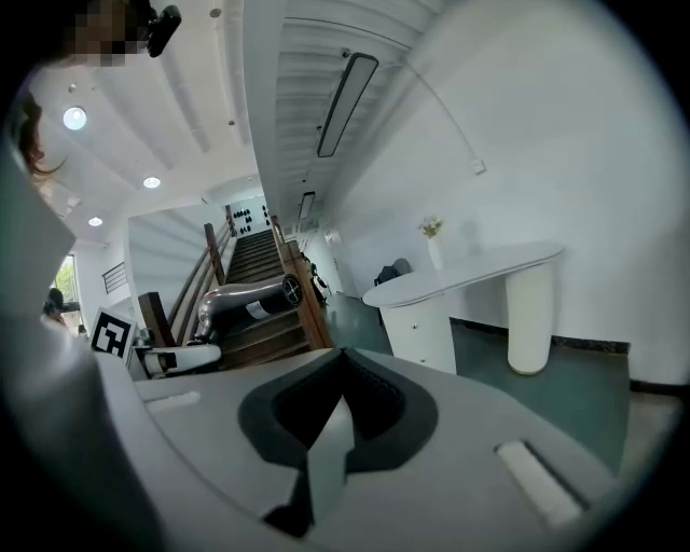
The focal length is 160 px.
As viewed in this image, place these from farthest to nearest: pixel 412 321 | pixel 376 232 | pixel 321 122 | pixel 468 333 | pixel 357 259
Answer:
pixel 357 259, pixel 376 232, pixel 321 122, pixel 468 333, pixel 412 321

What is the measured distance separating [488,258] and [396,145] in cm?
140.7

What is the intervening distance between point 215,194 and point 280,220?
3335 millimetres

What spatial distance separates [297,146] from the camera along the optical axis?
1.732 metres

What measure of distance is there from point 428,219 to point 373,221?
4.351 feet

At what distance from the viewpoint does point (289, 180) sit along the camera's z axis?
8.064ft

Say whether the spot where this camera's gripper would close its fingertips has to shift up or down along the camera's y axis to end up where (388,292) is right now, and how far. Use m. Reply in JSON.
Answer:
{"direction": "down", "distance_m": 0.065}

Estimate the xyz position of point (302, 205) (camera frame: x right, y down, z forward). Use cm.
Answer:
(-82.0, -126.9, 291.5)

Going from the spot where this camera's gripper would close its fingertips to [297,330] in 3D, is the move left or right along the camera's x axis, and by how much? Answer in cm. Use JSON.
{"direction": "left", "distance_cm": 56.7}

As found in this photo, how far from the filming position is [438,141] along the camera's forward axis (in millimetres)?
1012

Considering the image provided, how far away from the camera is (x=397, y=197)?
5.545 ft

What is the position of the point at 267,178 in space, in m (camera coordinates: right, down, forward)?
(-1.022, -1.234, 1.856)

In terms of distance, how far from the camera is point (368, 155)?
1.820 m

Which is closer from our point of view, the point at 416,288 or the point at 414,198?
the point at 416,288

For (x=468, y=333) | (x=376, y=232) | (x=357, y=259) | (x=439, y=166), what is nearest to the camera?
(x=439, y=166)

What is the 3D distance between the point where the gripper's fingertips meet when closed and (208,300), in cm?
24.9

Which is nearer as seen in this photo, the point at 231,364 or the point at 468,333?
the point at 468,333

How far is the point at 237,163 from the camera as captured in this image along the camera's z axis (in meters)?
3.627

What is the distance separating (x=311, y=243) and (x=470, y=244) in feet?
16.837

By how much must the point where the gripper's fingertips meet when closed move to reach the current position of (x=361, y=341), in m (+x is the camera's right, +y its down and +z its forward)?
(0.205, 0.798, 1.802)

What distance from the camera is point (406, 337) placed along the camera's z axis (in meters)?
0.805

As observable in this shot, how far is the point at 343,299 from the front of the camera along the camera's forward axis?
14.506ft

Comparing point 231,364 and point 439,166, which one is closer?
point 439,166

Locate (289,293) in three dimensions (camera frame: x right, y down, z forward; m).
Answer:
(-0.074, 0.029, 0.207)

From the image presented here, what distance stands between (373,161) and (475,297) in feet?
6.153

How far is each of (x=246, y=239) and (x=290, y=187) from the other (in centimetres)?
251.9

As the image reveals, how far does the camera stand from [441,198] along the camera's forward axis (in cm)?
122.5
